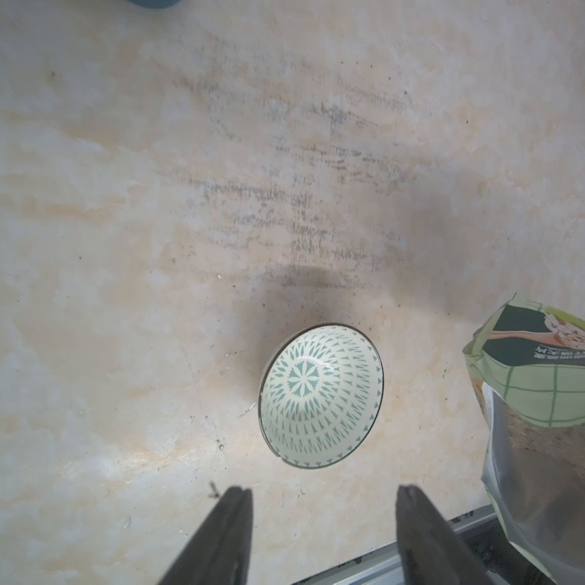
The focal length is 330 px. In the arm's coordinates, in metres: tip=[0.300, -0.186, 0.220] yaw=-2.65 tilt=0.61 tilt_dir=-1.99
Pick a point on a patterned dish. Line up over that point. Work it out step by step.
Patterned dish: at (324, 376)
Spot straight below the gripper: (194, 347)
Offset right in the picture ≈ 0.118 m
Offset up in the picture ≈ -0.037 m
Picture right, in the arm's axes = (cos(yaw), sin(yaw)) = (cos(-2.65), sin(-2.65)) = (-0.882, -0.472)
Picture up, in the arm's axes = (-sin(yaw), cos(yaw)) = (0.472, -0.882)
Move = offset right × picture right + offset up × picture up = 0.118 × (-0.882, -0.472) + (-0.037) × (0.472, -0.882) = (-0.122, -0.023) m
Target = tip + move = (0.300, -0.186) + (-0.122, -0.023) = (0.178, -0.209) m
Distance to move = √((-0.122)² + (-0.023)²) = 0.124 m
Lined up before moving (within 0.02 m)? 0.124 ≥ 0.02, so no
